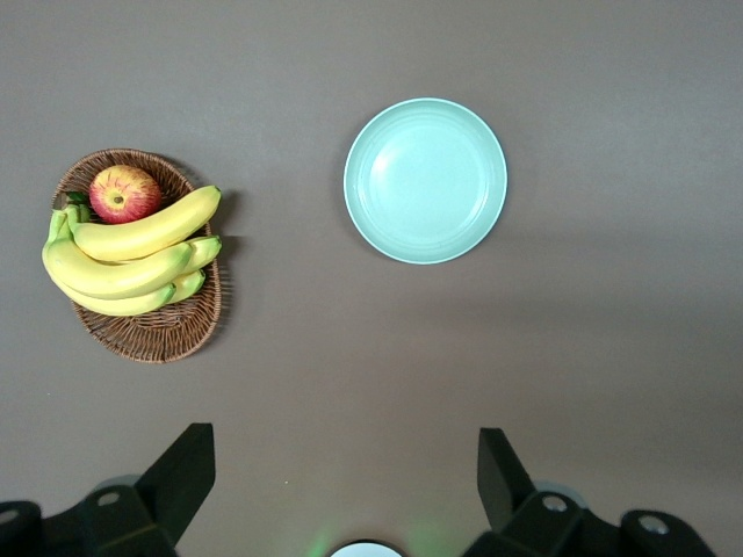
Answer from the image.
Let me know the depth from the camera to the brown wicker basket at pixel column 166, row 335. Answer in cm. 61.3 cm
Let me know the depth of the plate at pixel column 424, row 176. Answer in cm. 56.2 cm
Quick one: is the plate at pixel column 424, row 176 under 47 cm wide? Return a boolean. True
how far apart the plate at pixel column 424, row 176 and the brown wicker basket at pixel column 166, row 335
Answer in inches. 16.0 in
